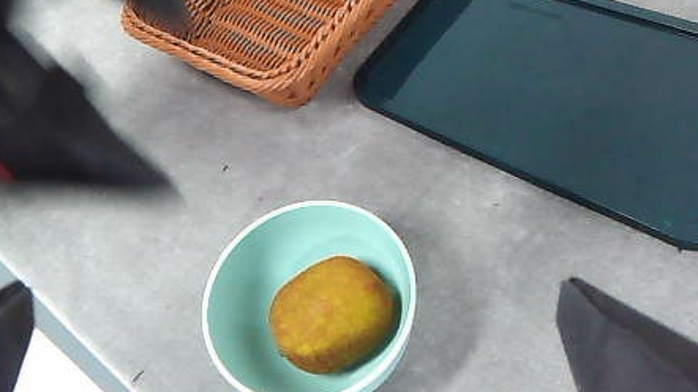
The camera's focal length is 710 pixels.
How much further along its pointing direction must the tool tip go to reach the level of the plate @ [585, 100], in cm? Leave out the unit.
34.7
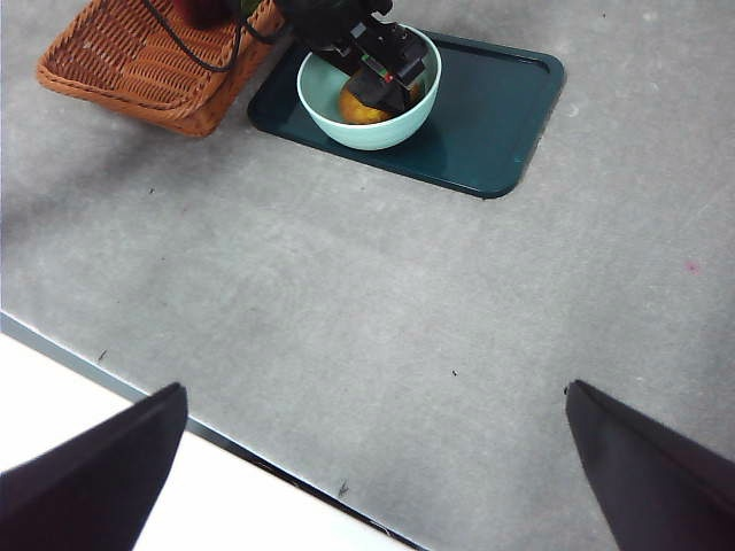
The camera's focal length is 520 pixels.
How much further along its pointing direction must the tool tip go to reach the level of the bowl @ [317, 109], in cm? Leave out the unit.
35.4
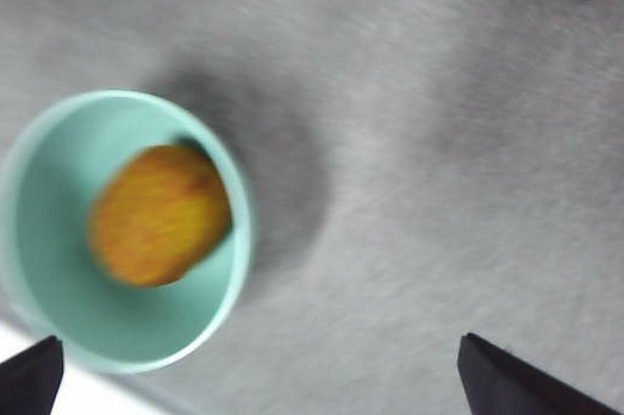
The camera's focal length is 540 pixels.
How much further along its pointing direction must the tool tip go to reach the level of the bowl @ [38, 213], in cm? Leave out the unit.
14.1
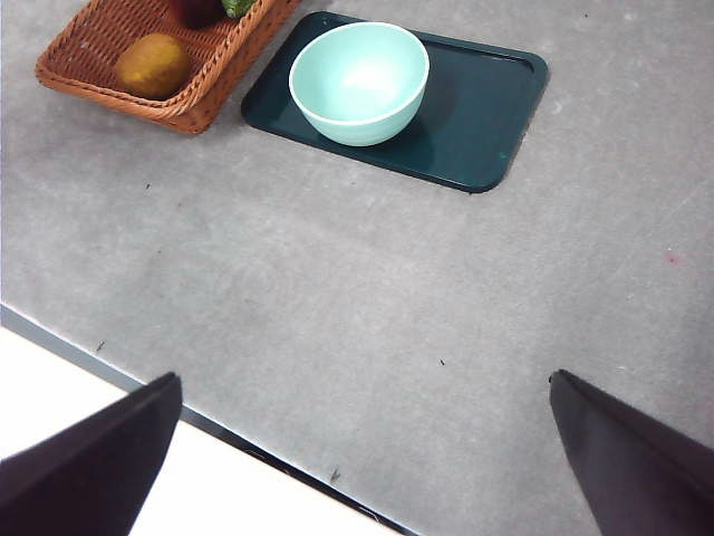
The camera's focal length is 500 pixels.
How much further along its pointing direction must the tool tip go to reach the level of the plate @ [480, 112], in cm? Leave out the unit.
37.7
